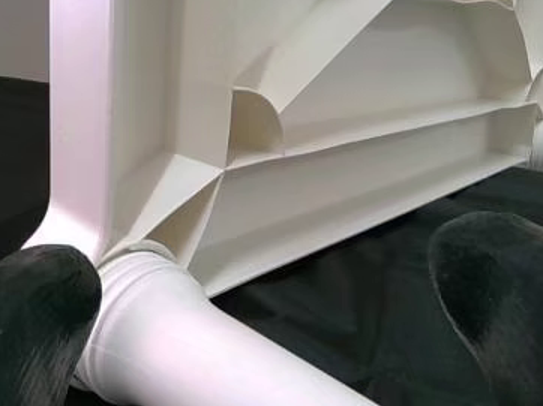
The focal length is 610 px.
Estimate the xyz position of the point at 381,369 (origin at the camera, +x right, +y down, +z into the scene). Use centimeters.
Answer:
(4.3, 6.5, 24.0)

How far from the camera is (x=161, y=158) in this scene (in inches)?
8.58

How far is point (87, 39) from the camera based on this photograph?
0.618 feet

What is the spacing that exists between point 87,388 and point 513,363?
0.147 m

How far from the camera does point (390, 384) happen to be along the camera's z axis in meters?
0.232

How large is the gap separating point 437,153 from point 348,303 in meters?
0.183

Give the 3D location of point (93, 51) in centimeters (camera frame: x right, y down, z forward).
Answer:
(-5.6, -4.8, 18.7)

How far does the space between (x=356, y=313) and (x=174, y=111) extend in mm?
125

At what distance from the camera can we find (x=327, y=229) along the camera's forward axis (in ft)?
1.020

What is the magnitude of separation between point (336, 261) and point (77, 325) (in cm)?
23.5

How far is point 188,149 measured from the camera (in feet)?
0.725

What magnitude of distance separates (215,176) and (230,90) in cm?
3.3

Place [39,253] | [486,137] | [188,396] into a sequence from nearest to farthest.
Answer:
[39,253] → [188,396] → [486,137]

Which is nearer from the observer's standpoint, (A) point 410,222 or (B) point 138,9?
(B) point 138,9

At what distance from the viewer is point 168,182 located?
216 mm

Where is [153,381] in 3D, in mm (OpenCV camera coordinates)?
(-32, 49, 164)

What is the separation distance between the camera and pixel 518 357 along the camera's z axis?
0.082 meters

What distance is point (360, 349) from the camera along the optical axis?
249 millimetres

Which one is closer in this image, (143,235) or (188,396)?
(188,396)

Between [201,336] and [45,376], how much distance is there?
0.092 metres

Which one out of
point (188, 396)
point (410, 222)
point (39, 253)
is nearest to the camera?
point (39, 253)

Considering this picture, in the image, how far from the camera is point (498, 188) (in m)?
0.479
